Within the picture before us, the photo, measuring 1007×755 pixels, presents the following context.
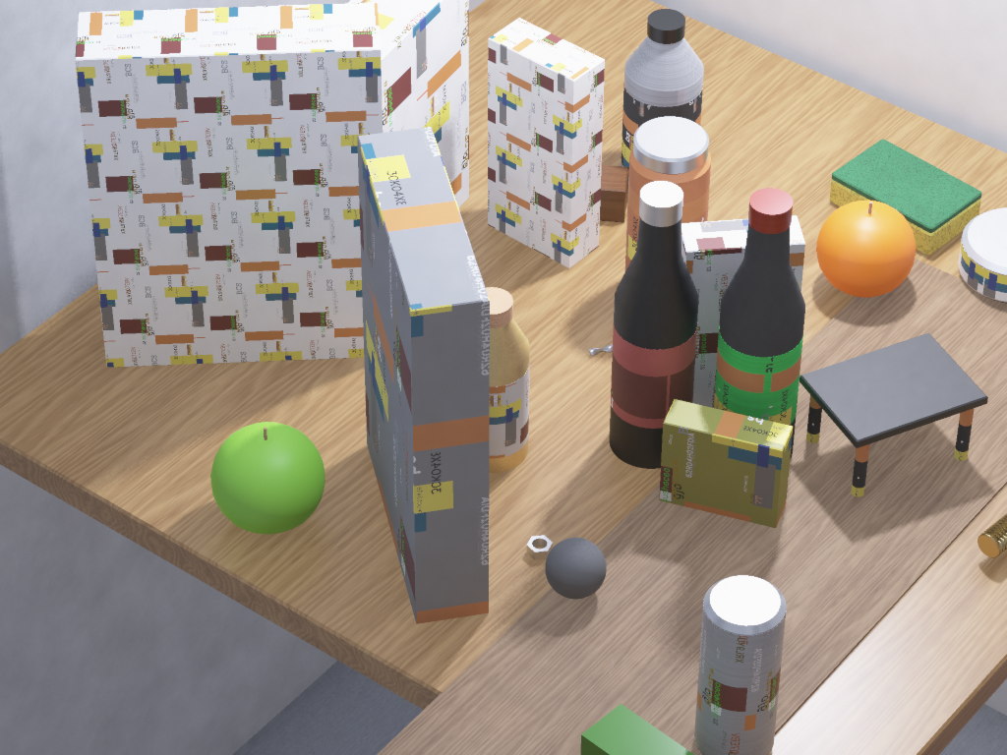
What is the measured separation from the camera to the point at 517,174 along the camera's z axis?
8.039 feet

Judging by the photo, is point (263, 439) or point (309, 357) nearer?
point (263, 439)

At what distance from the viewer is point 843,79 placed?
267.6 cm

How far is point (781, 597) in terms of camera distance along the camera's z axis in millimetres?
2006

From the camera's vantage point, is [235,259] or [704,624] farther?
[235,259]

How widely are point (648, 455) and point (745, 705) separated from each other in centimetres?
30.6

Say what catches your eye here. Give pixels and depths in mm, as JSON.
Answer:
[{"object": "sponge", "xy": [909, 193], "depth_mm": 2497}]

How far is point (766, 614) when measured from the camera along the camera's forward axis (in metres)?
1.992

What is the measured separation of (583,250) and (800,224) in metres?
0.181

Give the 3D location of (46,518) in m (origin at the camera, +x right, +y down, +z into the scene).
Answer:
(-0.369, 0.114, 2.530)

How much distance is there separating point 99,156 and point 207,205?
0.089 metres

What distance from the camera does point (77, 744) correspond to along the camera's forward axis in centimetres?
271.0

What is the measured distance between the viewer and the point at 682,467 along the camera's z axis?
88.03 inches

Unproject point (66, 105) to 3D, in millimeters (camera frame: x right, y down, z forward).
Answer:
(-324, -202, 2326)

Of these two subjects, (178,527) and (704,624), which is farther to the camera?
(178,527)

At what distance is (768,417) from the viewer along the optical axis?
2.248m

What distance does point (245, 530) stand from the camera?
2243 mm

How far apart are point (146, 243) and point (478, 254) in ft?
0.996
